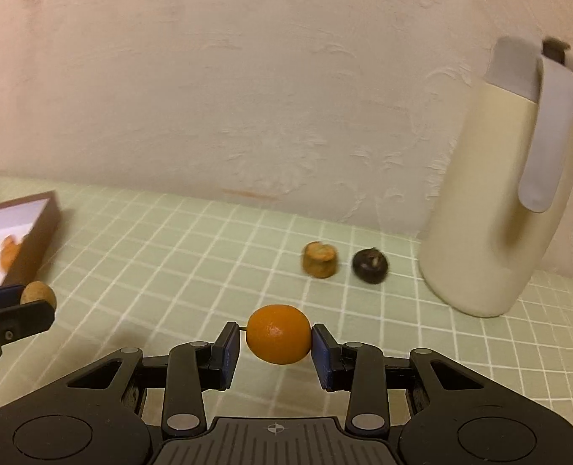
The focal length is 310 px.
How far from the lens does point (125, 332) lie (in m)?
0.239

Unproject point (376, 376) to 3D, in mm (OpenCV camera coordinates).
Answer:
(24, 38, 76)

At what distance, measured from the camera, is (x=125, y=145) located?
425 mm

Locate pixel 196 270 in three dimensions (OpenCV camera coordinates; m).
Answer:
(-0.091, 0.037, 0.309)

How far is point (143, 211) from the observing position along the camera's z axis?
390mm

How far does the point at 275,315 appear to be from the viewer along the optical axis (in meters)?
0.134

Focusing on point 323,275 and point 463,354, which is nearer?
point 463,354

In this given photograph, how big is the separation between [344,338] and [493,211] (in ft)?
0.542

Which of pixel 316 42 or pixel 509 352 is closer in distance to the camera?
pixel 509 352

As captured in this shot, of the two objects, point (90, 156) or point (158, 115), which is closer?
point (158, 115)

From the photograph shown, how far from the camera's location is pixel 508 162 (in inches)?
7.77

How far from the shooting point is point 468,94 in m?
0.288

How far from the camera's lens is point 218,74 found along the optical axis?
34.4 cm

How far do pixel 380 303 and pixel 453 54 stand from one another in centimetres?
27.8

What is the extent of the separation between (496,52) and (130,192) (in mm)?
482

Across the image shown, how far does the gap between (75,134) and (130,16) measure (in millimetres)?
228

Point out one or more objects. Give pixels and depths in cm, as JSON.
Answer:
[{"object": "cream jug", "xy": [500, 200], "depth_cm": 21.2}, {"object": "smooth orange citrus fruit", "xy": [278, 333], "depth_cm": 12.8}]

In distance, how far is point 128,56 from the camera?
346 mm
